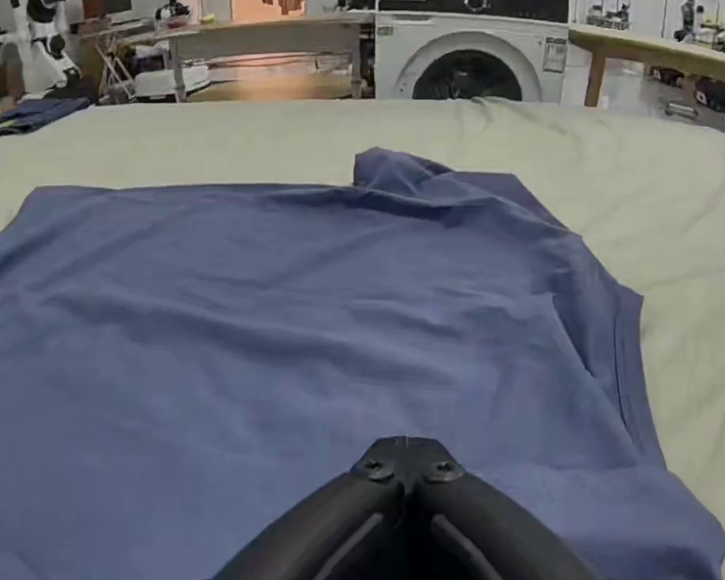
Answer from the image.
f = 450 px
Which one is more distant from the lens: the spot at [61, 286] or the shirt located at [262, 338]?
the spot at [61, 286]

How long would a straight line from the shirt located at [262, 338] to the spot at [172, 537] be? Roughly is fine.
14 cm

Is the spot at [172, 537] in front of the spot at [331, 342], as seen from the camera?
yes

